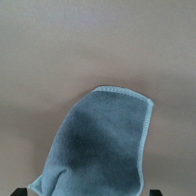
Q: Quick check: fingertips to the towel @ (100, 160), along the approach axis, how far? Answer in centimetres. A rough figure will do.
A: 9 centimeters
